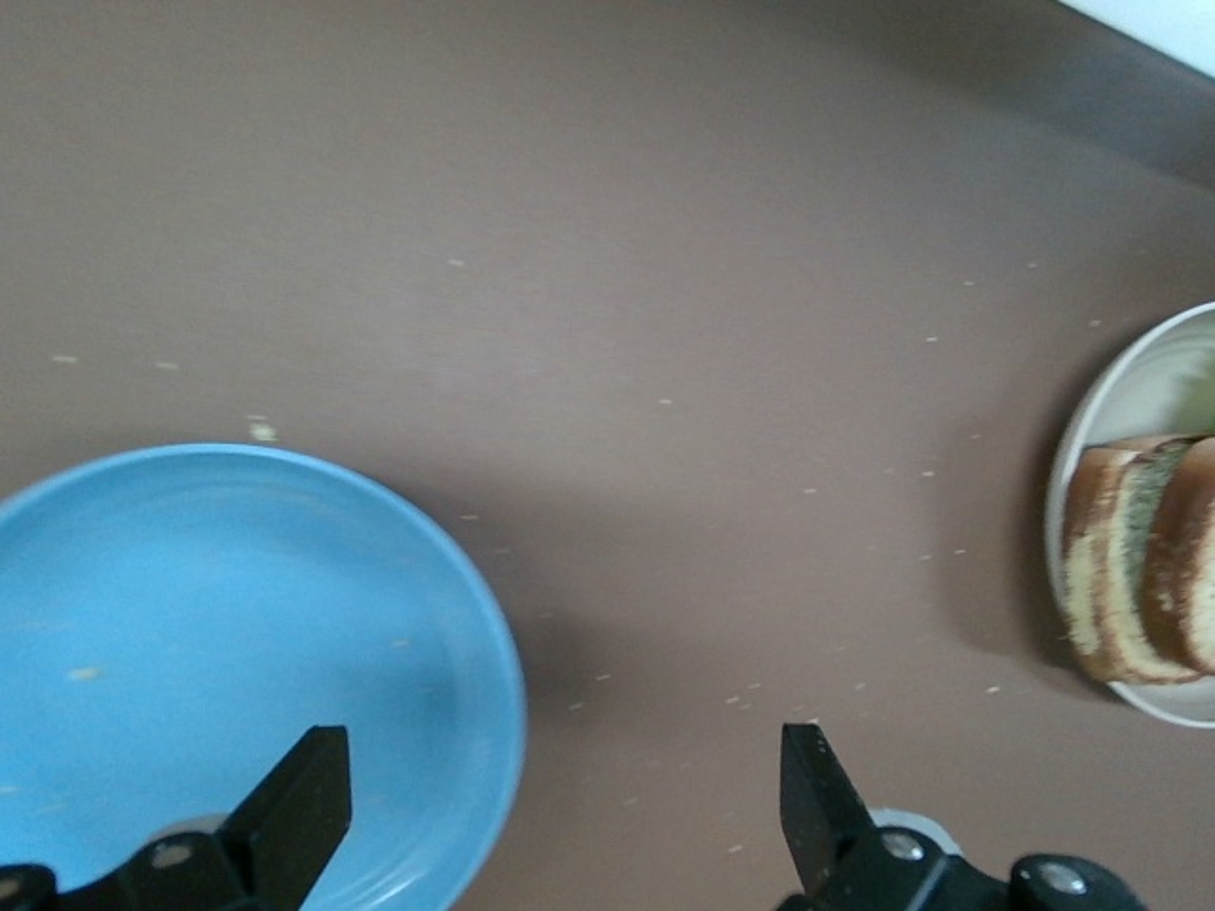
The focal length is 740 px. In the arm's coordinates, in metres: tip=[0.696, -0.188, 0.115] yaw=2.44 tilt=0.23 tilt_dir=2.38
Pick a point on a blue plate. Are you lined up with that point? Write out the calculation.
Blue plate: at (211, 629)
Where the gripper would land: (513, 589)
Offset right in the picture ≈ -0.108 m
Offset up in the picture ≈ -0.004 m
Picture right, in the arm's axes = (cos(yaw), sin(yaw)) = (cos(2.44), sin(2.44)) = (-0.764, 0.645)
Picture up, in the arm's axes = (-sin(yaw), cos(yaw)) = (-0.645, -0.764)
Move = offset right * picture right + offset up * picture up = -0.108 * (-0.764, 0.645) + (-0.004) * (-0.645, -0.764) = (0.085, -0.067) m
New position = tip + move = (0.696, -0.188) + (0.085, -0.067) = (0.781, -0.255) m
Length of the move = sqrt(0.085^2 + (-0.067)^2) = 0.108 m
Lined up (within 0.02 m)? 0.108 >= 0.02, so no
